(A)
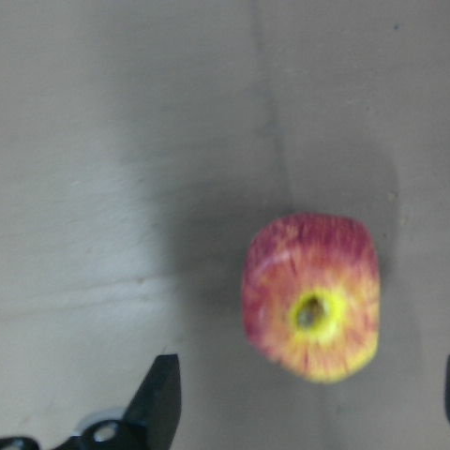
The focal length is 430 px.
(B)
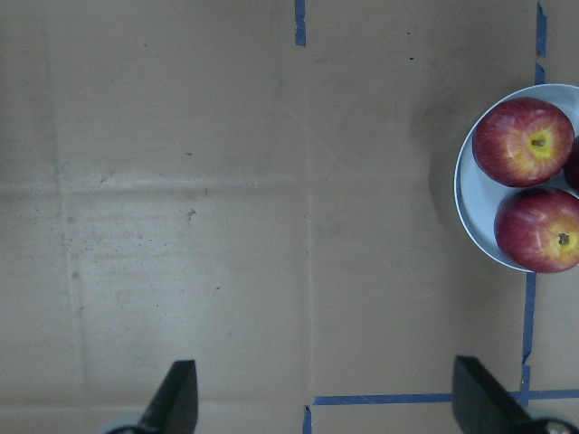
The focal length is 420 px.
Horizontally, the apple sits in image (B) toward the right.
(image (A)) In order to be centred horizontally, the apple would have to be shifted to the left.
